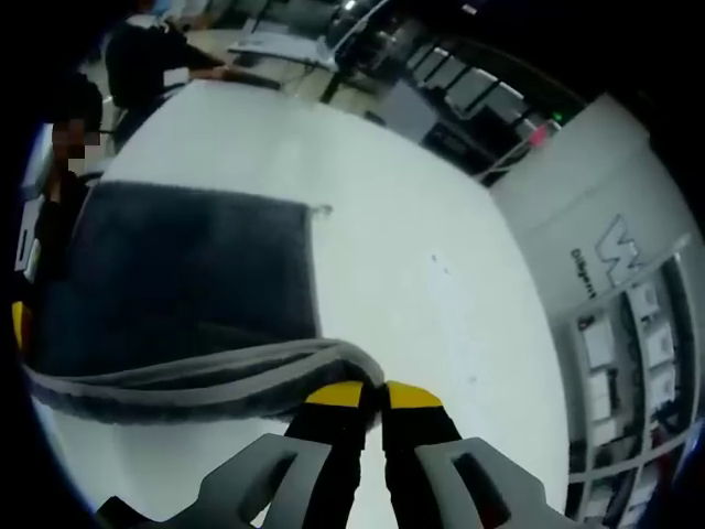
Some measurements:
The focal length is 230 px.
Q: Tell me which of point (357, 211) and point (339, 396) is more distant from the lens.
(a) point (339, 396) (b) point (357, 211)
A: b
Q: Estimate the real-world distance between point (565, 259) and point (226, 215).
(a) 104 inches (b) 56 inches (c) 192 inches (d) 354 inches
A: a
Q: camera to point (226, 215) distance pls
(a) 18 inches (b) 67 inches (c) 9 inches (d) 35 inches
A: c
Q: Tell me the distance from the viewpoint to point (195, 306).
(a) 7 inches (b) 14 inches
A: a
Q: What distance is point (550, 263) from the camera at?
(a) 141 inches (b) 74 inches
A: b
Q: Report the depth value at point (565, 259).
(a) 68 inches (b) 136 inches
A: a
Q: Find the depth of point (518, 193).
(a) 151 inches (b) 80 inches (c) 43 inches
A: b
